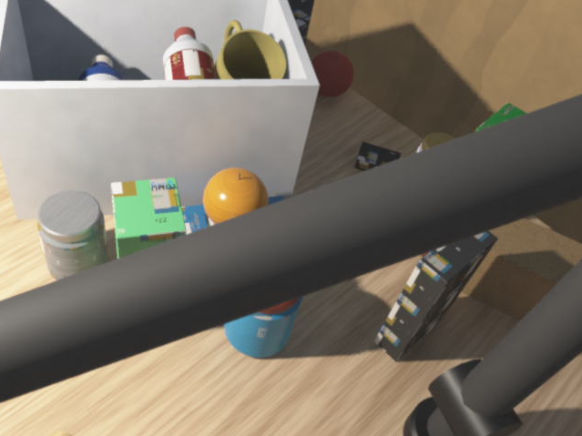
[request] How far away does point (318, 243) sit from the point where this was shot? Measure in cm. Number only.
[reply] 27.4
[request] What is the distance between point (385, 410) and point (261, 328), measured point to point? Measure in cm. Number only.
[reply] 18.0
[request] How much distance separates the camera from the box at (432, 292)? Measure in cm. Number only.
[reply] 63.8
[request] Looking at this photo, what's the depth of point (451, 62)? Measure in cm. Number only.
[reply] 123.4
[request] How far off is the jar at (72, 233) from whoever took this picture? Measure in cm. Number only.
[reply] 66.1
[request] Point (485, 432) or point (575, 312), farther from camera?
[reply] point (485, 432)
